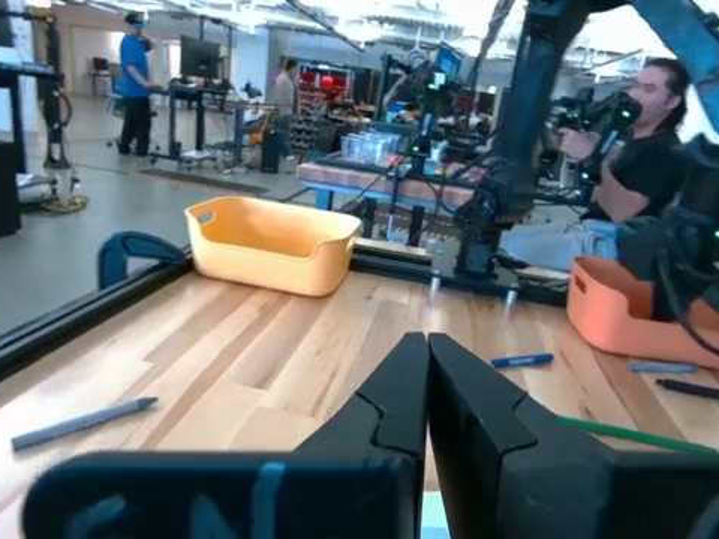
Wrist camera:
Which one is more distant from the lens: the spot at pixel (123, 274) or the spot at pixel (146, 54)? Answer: Looks like the spot at pixel (146, 54).
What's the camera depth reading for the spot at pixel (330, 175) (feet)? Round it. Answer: Somewhere near 6 ft.
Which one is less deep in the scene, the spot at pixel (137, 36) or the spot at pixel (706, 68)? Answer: The spot at pixel (706, 68), I think.
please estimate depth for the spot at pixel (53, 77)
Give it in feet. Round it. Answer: Maybe 12 ft.
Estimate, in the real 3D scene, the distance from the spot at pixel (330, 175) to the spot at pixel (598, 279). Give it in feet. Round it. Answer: My estimate is 4 ft.
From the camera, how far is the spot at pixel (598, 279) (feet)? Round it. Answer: Depth: 2 ft.
